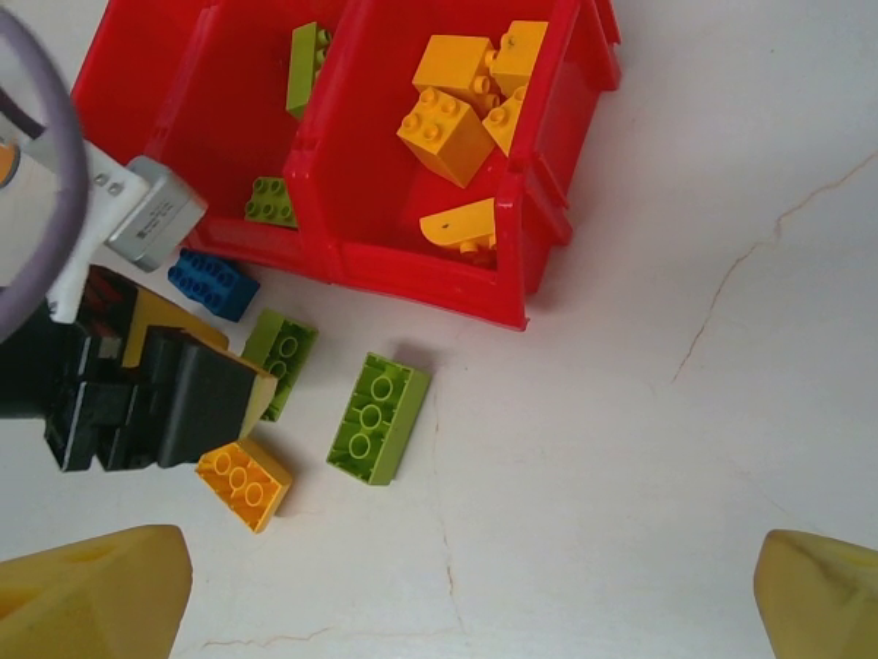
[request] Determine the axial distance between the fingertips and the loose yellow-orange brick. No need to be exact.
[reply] 189mm.
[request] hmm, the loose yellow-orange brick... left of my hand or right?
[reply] Left.
